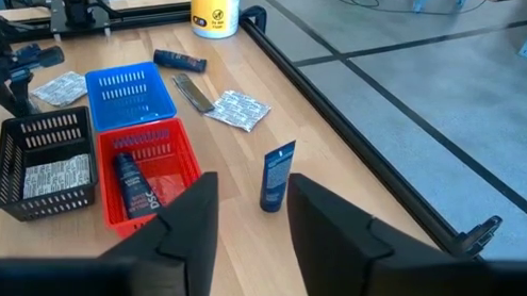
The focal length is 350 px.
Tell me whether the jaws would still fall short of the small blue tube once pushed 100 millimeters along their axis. yes
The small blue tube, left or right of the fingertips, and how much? right by 50 millimeters
